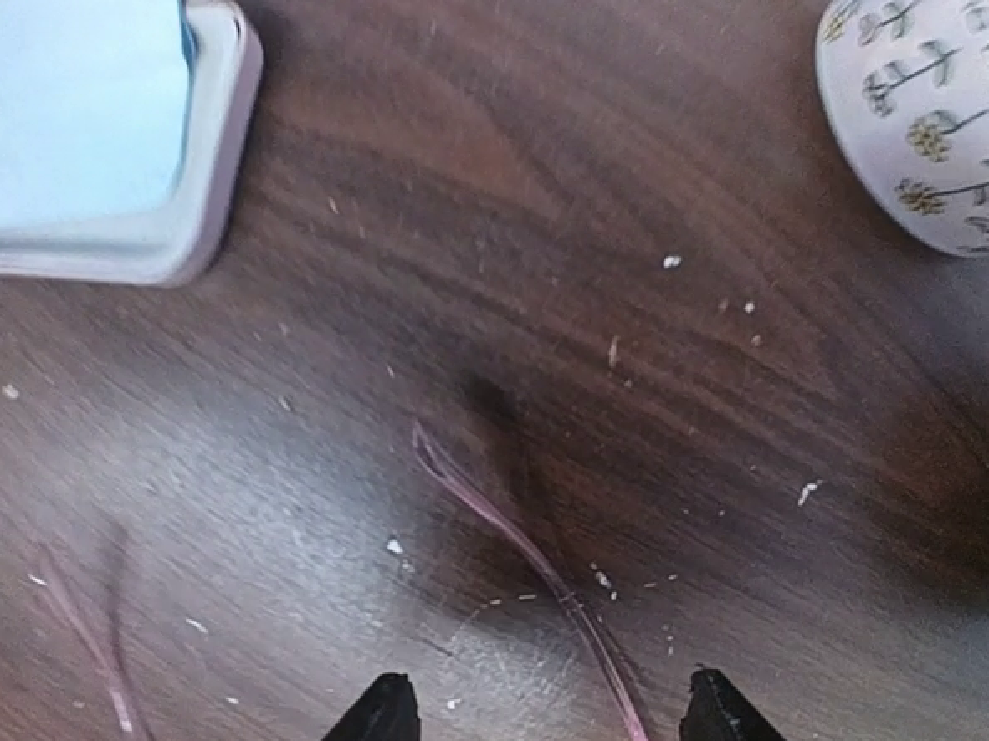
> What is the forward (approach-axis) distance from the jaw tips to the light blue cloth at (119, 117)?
0.061 metres
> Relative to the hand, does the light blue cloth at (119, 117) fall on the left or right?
left
